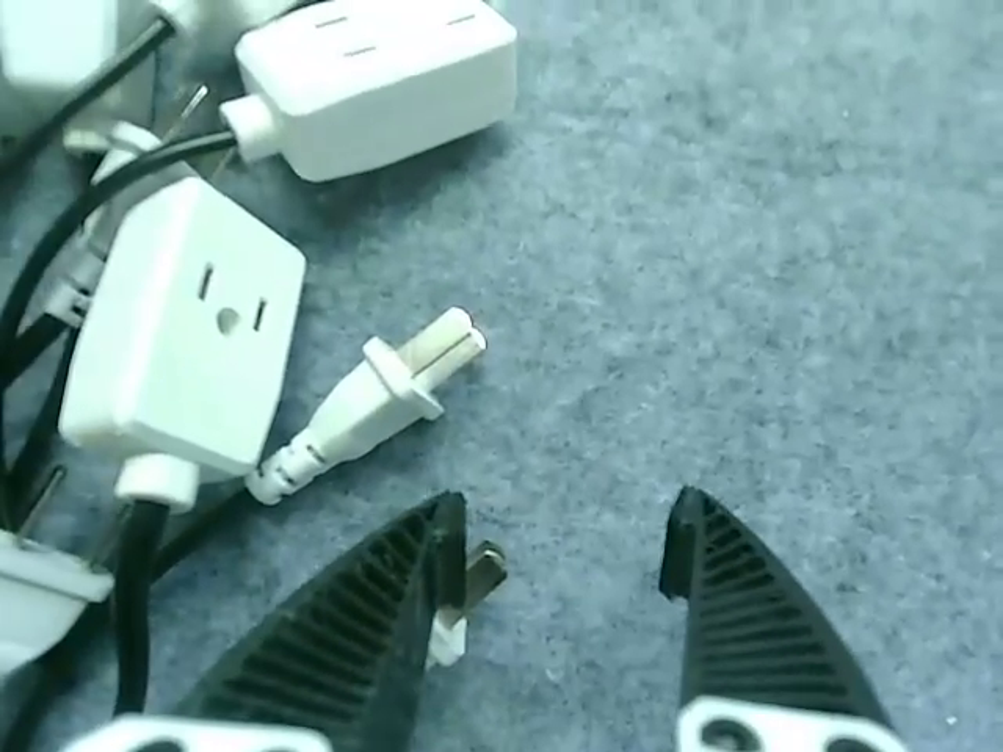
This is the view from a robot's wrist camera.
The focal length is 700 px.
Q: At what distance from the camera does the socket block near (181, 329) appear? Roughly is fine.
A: about 0.11 metres
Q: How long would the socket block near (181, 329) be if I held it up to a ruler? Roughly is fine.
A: about 0.05 metres
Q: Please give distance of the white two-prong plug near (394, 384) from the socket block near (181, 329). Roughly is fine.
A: about 0.04 metres
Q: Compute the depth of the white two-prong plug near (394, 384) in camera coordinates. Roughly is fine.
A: about 0.13 metres
